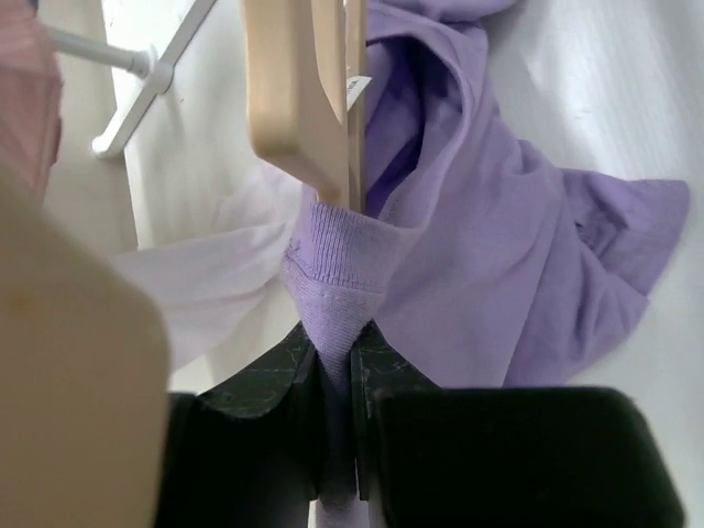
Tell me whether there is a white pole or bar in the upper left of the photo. Yes, a white bar is visible in the upper left.
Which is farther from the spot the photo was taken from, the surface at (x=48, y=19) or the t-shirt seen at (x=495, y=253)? The surface at (x=48, y=19)
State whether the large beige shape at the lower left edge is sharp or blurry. Blurry, out of focus.
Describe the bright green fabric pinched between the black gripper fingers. The fabric is purple, not green.
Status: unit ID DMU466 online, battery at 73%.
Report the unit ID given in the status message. DMU466
